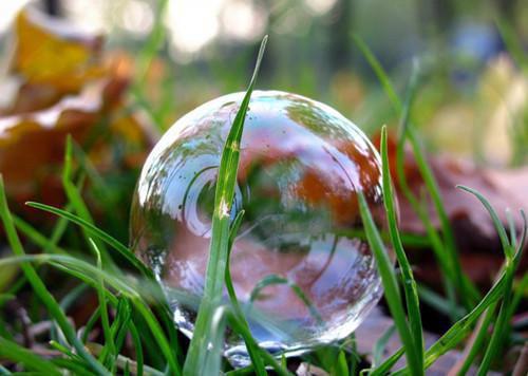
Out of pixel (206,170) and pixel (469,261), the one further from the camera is pixel (469,261).
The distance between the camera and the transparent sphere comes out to 228 millimeters.
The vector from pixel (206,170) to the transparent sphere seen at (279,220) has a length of 20 millimeters.
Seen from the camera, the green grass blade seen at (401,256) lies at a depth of 203 millimeters.
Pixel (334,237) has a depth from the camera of 230 millimeters.
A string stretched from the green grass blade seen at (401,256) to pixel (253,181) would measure 41 millimeters.
